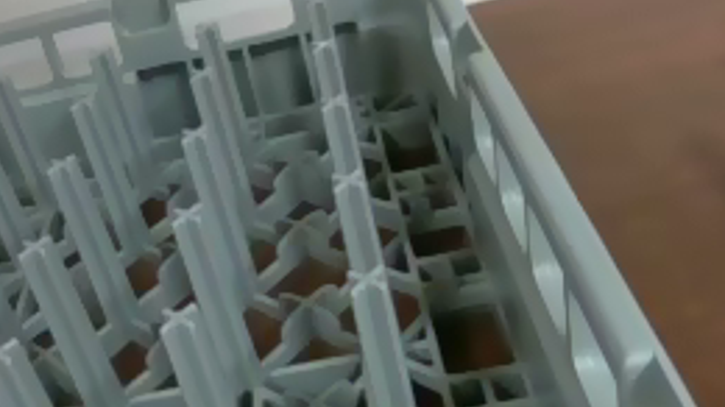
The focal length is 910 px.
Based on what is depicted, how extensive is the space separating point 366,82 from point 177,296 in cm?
17.1

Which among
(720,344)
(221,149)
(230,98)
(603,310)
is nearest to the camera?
(603,310)

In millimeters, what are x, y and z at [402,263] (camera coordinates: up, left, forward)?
(-25, -16, 381)

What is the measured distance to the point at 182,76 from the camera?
493 millimetres

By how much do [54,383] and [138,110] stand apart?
0.187 meters

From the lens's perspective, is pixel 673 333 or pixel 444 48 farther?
pixel 444 48

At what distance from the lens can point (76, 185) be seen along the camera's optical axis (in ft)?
1.117

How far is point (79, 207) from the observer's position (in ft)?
1.133

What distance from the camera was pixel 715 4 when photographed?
556 mm

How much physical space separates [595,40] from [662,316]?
9.54 inches

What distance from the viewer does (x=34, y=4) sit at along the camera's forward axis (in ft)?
1.900

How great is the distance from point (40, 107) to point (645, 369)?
384 mm

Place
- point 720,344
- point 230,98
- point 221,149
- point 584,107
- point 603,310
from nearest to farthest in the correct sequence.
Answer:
point 603,310 < point 720,344 < point 221,149 < point 230,98 < point 584,107

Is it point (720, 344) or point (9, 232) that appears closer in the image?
point (720, 344)

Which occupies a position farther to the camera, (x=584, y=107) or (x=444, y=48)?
(x=584, y=107)

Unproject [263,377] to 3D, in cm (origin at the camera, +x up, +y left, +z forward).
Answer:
(-6.4, 3.7, 33.3)

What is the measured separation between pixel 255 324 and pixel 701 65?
11.22 inches

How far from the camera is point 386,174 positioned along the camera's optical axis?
43.2 cm

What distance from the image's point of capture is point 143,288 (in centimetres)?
40.7

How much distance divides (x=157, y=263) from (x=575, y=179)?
19.8 centimetres

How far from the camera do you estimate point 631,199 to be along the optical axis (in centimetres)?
41.1

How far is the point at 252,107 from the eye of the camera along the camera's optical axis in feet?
1.660

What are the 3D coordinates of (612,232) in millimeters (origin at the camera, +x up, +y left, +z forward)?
(-12, -103, 394)
